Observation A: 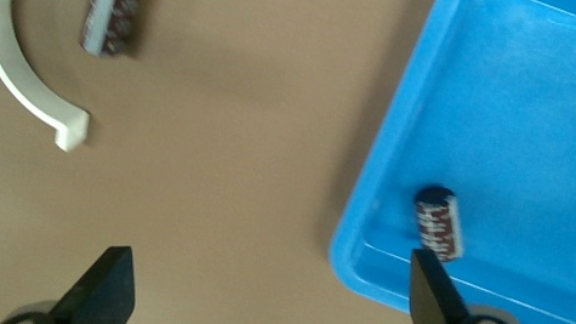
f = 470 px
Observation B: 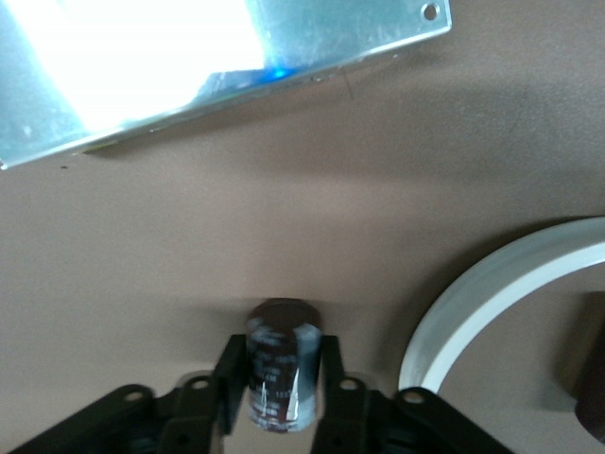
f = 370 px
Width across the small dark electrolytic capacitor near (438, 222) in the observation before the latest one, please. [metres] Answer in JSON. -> {"estimate_m": 0.03}
